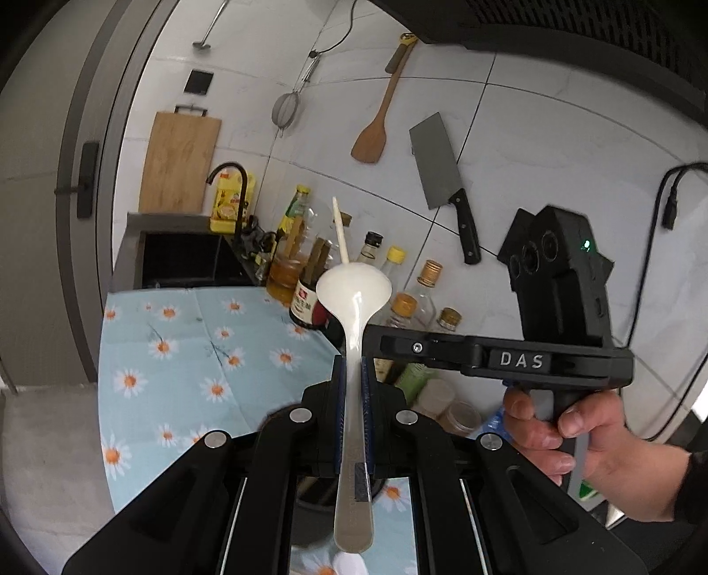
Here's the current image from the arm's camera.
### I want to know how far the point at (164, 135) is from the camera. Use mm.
637

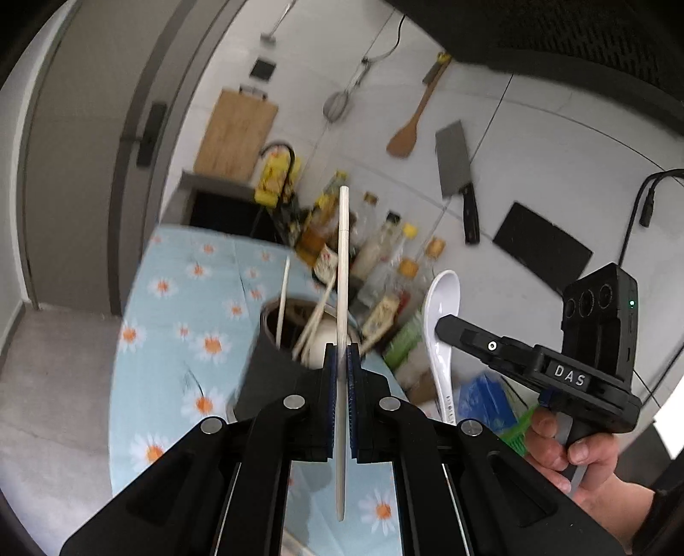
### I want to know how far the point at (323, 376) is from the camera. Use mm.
96

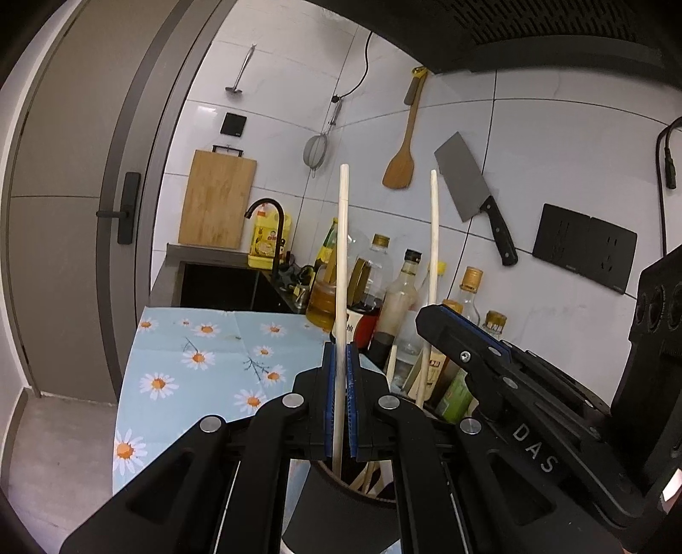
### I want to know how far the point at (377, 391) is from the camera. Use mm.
89

